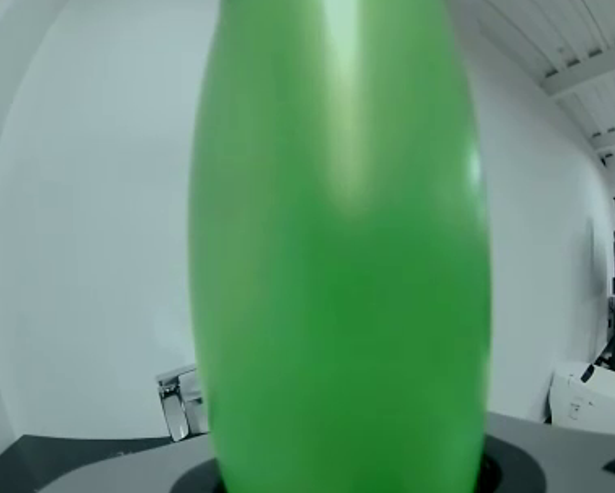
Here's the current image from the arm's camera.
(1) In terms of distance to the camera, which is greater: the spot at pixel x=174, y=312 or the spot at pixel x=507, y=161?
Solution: the spot at pixel x=507, y=161
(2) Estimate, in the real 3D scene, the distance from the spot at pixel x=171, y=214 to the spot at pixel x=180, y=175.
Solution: 9.1 cm
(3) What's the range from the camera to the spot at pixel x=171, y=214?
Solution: 52.6 cm
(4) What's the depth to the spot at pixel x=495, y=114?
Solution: 94.8 cm
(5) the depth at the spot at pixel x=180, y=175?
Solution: 54.2 cm
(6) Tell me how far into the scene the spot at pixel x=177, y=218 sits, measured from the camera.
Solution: 53.0 cm
